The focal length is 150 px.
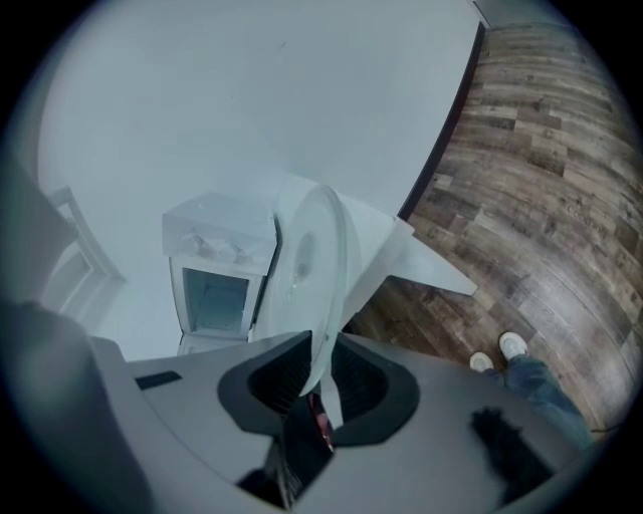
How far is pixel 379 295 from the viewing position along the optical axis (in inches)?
37.37

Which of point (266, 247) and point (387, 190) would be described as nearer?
point (266, 247)

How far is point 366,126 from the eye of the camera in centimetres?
53.7

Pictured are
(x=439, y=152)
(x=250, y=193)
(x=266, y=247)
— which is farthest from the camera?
(x=439, y=152)

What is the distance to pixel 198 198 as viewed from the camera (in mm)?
329

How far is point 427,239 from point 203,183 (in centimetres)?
109.7

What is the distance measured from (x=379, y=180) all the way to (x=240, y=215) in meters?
0.66

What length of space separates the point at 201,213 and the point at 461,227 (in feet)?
3.19

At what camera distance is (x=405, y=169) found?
69.3 centimetres

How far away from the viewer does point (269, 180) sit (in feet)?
1.83

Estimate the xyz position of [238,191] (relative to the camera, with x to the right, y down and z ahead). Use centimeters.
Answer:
(-33.9, -26.3, 54.2)

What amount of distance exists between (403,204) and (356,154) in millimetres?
417

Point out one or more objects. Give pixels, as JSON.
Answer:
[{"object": "plate", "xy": [315, 261]}]

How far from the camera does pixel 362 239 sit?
12.5cm

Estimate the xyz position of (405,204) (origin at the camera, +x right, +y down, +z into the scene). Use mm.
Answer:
(492, -308, 810)

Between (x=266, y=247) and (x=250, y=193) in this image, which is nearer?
(x=266, y=247)

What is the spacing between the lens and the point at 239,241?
282 mm

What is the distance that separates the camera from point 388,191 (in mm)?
737
